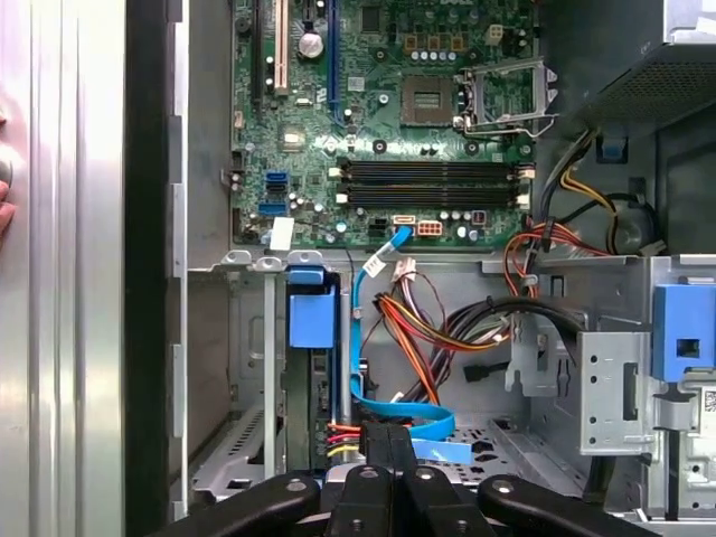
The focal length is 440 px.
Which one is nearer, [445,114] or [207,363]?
[207,363]

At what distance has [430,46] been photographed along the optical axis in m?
0.355

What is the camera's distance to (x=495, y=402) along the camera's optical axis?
380 mm

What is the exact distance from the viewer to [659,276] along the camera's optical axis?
0.215 m

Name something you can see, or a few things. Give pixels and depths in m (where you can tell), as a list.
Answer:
- blue plastic bracket (313, 312): 0.221 m
- disk (324, 385): 0.227 m
- flat blue cable (440, 425)

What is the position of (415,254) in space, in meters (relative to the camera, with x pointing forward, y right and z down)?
(0.372, 0.048, -0.017)

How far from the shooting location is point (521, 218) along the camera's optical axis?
0.362 metres

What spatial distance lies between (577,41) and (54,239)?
44.4cm

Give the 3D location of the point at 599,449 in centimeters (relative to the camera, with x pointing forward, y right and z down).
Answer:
(21.7, 11.9, 8.7)

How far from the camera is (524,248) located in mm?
361

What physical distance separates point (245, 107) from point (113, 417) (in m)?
0.290

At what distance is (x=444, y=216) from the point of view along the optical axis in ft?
1.155

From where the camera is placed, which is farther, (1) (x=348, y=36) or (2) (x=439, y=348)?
(1) (x=348, y=36)

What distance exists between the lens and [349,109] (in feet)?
1.188

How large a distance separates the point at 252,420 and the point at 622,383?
248 mm

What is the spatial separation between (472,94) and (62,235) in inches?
14.49

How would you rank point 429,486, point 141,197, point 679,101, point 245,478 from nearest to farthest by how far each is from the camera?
1. point 429,486
2. point 141,197
3. point 245,478
4. point 679,101

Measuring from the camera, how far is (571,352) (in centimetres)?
26.7
